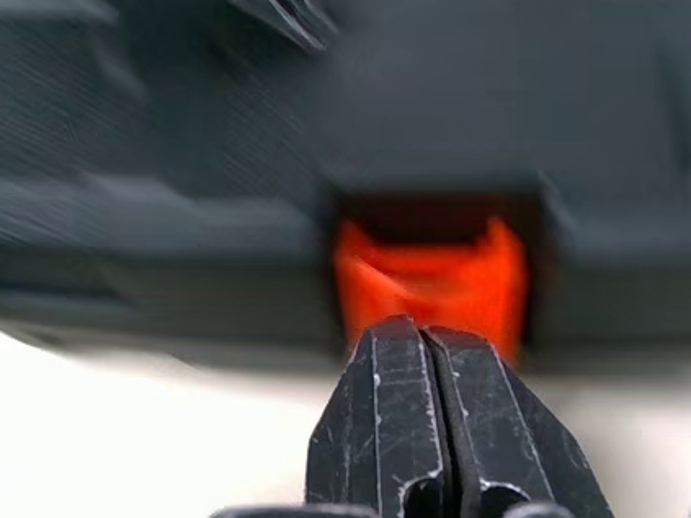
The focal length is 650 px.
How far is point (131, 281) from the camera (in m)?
0.118
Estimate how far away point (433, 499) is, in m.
0.062
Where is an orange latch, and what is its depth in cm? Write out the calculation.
Position in the image: (432, 276)
Edge pixels: (333, 267), (528, 293)
Apparent size = √((528 - 333)² + (293 - 267)²) = 197 px
Actual size ≈ 3.3 cm
Depth = focal length × actual size / apparent size = 650 × 3.3 / 197 = 10.9 cm
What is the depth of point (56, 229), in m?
0.112
